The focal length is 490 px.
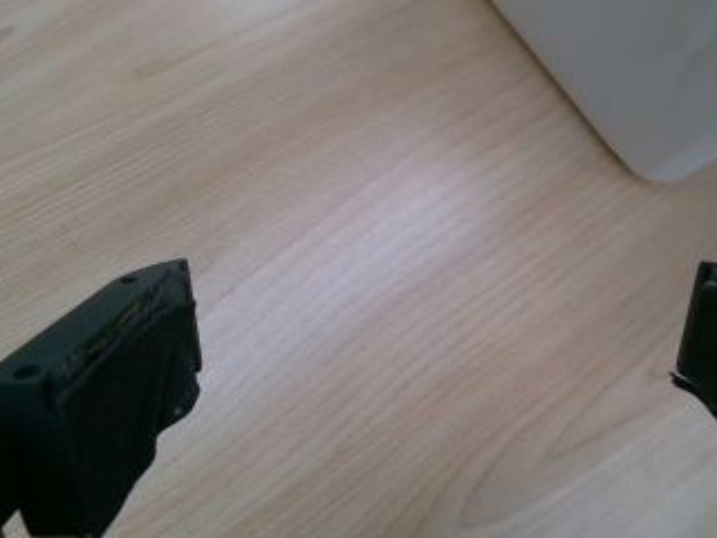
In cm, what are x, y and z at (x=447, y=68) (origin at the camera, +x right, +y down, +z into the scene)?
(3.9, -8.8, 21.1)

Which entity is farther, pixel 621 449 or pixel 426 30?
pixel 426 30

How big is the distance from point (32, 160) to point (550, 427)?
0.762 feet

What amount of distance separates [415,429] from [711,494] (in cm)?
10.8

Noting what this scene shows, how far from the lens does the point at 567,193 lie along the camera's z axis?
0.638 feet

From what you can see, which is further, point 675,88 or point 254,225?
point 254,225

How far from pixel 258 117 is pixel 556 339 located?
0.152 m

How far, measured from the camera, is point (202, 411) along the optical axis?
0.179 metres

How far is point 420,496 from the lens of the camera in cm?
16.9

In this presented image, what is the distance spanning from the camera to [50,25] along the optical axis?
0.224 meters

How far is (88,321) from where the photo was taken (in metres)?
0.068

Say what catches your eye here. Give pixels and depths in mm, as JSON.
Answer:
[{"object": "bin", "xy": [684, 77], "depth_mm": 144}]

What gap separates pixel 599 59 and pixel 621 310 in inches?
3.74

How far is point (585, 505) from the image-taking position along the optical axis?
0.165m

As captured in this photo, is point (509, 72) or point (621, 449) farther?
point (509, 72)

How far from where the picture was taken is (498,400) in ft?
0.576

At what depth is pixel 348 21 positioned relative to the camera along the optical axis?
0.718 feet

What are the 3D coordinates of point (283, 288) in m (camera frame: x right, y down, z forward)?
(-0.029, 0.007, 0.190)
